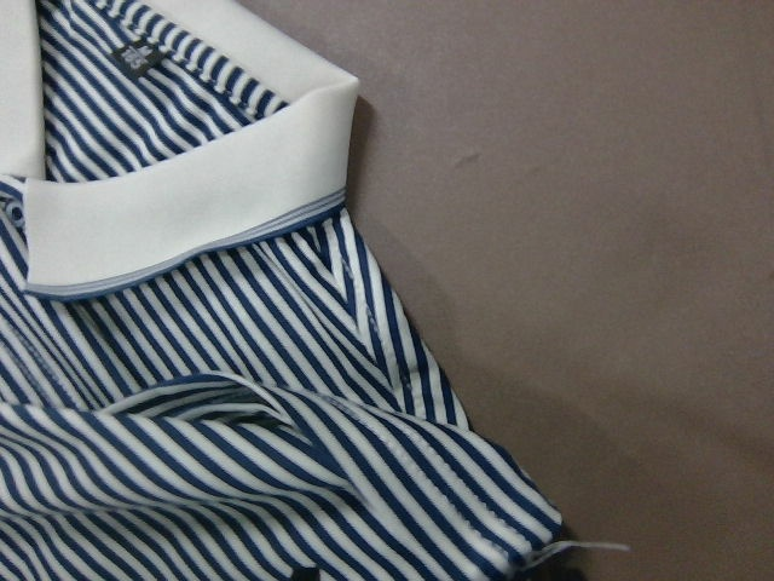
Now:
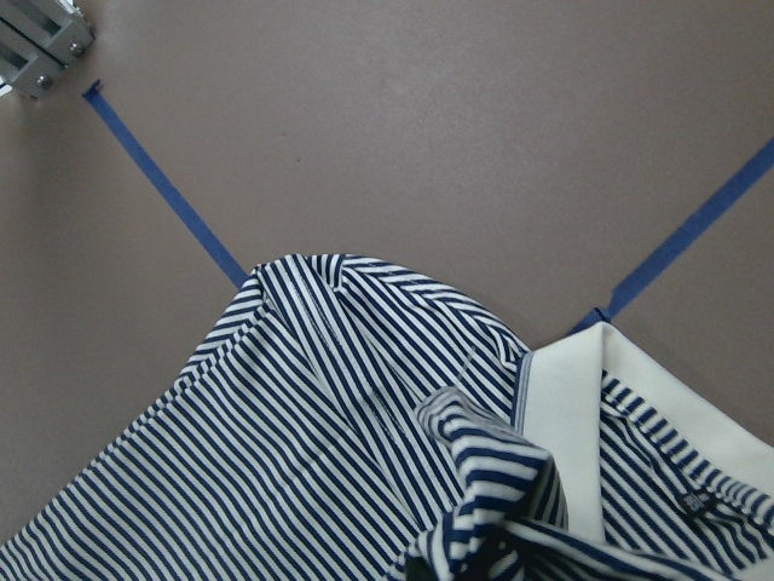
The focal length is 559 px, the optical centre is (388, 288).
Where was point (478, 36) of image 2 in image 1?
out of view
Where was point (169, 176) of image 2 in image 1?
out of view
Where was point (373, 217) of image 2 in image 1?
out of view
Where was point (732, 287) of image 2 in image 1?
out of view
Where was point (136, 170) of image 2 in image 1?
out of view
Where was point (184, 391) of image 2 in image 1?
out of view
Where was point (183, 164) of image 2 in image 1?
out of view
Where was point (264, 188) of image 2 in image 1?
out of view
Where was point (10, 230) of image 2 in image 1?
out of view
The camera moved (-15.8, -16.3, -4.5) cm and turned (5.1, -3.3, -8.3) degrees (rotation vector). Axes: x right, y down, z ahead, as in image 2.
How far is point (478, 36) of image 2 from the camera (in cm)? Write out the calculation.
In image 1: out of view, so can't triangulate
Estimated depth ≈ 32.7 cm
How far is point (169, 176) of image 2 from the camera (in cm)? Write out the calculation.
In image 1: out of view, so can't triangulate
Estimated depth ≈ 35.8 cm
